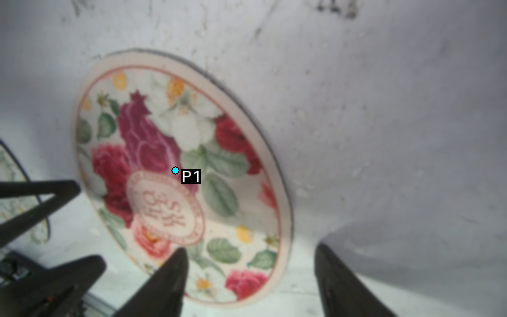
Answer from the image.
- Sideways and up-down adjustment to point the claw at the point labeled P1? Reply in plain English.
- 0.049 m to the left and 0.030 m up, then it's aligned.
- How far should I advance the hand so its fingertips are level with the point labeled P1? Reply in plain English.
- Estimated 0.035 m.
